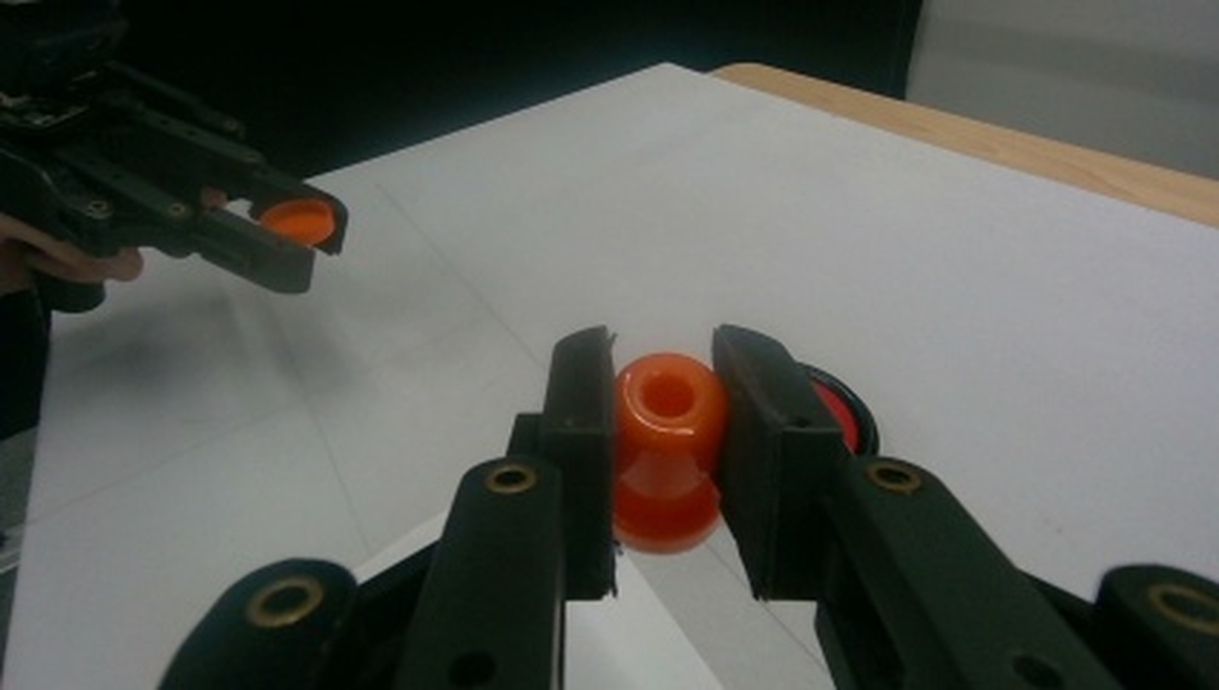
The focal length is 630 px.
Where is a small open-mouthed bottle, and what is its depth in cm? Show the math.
Location: (668, 447)
Endpoints: (667, 553), (672, 355)
Span in the image = √((672 - 667)² + (553 - 355)²) = 198 px
True span ≈ 3.0 cm
Distance = focal length · true span / span in the image = 630 · 3.0 / 198 = 9.5 cm
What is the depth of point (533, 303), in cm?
31.0
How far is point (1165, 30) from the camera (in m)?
1.184
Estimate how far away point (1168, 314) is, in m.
0.254
